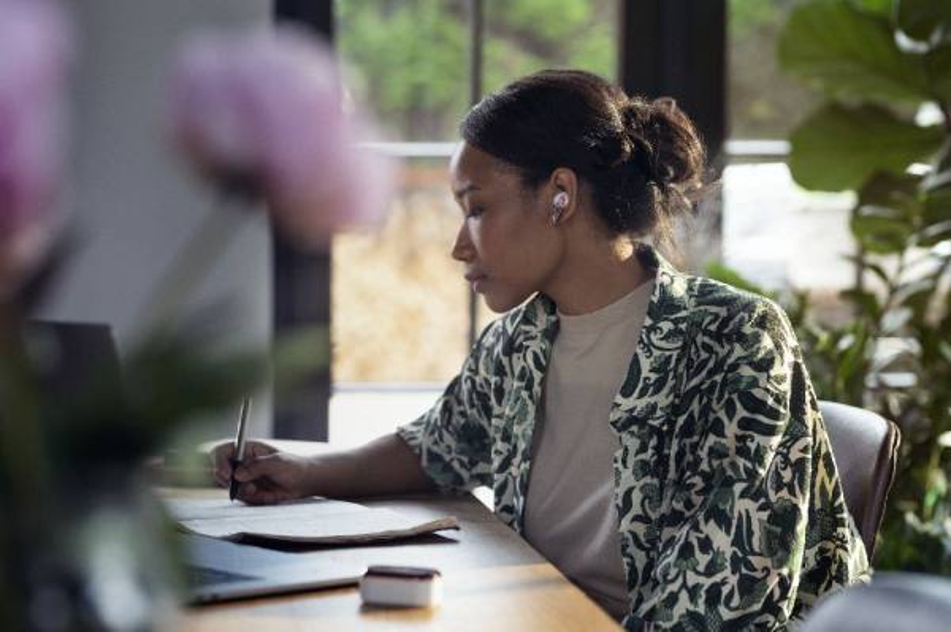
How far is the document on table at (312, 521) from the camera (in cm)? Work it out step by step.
Opposite edges: (177, 521), (459, 525)
True size ≈ 24.1 cm
Size in pixels = √((459 - 177)² + (525 - 521)²) = 282 px
Focal length ≈ 2570 px
Depth = focal length × true size / size in pixels = 2570 × 24.1 / 282 = 219.6 cm
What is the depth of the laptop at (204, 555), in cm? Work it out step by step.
Opposite edges: (29, 322), (311, 592)
True size ≈ 30.7 cm
Size in pixels = √((311 - 29)² + (592 - 322)²) = 390 px
Depth = focal length × true size / size in pixels = 2570 × 30.7 / 390 = 202.3 cm
